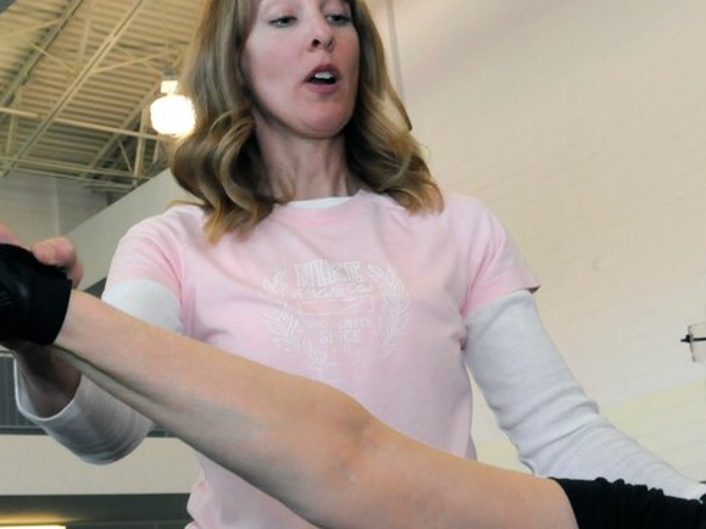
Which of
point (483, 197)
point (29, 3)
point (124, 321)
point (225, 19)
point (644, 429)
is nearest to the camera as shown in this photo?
point (124, 321)

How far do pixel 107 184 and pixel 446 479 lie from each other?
16.3m

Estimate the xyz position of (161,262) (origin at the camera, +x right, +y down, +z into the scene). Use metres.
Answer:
(-0.22, 0.00, 1.55)

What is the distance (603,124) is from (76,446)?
8784 millimetres

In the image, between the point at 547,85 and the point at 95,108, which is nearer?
the point at 547,85

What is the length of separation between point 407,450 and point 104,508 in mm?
12445

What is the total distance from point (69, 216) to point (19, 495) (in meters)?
5.76

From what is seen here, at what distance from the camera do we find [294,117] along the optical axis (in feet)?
5.56

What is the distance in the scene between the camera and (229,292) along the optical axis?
5.05 feet

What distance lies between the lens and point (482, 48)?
36.6 feet

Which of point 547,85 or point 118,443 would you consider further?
point 547,85

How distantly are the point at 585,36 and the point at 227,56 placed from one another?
8.74 meters

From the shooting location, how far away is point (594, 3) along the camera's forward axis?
1011 cm

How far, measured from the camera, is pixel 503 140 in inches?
423

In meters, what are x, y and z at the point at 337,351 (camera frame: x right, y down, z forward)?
(-0.02, 0.10, 1.50)

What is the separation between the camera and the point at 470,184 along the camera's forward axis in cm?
1104

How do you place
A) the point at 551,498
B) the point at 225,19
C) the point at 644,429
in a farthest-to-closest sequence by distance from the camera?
the point at 644,429
the point at 225,19
the point at 551,498

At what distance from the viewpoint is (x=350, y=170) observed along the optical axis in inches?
69.5

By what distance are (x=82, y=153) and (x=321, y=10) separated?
15228 millimetres

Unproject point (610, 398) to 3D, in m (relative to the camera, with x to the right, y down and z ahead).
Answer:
(1.81, 0.94, 9.50)

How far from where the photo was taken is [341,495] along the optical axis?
1.14m

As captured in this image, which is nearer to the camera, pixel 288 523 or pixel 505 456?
pixel 288 523

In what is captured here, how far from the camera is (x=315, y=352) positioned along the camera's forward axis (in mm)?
1499
